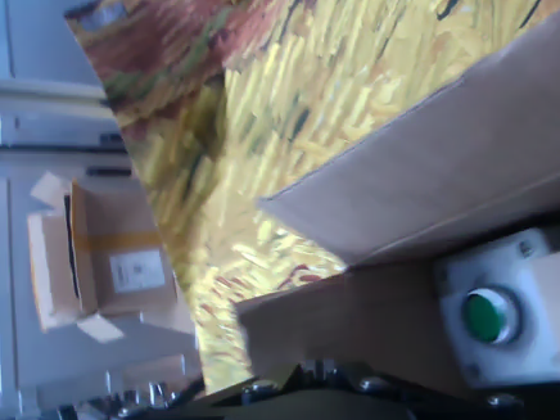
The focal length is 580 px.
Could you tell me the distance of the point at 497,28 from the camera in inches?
13.89

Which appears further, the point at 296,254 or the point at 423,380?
the point at 296,254

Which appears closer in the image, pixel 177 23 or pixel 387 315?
pixel 387 315

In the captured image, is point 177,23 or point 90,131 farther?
point 90,131

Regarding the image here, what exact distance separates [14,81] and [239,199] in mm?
227

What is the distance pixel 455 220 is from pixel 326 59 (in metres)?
0.292

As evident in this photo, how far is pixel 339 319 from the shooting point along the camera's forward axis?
0.275 m

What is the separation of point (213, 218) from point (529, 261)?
0.440 metres

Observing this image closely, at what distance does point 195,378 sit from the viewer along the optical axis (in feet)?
7.060

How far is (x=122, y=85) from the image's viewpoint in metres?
0.584

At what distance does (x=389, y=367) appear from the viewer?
0.274 meters

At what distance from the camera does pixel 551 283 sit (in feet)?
0.762

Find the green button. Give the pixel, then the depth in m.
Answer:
(486, 315), 0.270 m

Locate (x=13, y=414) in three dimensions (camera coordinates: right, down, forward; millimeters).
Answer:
(-750, 578, 1716)

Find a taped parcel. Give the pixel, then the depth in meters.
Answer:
(105,267), 1.622 meters

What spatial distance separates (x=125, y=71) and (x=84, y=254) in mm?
1102

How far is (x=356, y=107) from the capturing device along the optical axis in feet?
1.501

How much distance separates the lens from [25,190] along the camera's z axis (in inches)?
69.71

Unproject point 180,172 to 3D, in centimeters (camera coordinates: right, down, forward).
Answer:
(-10.8, -4.1, 64.7)
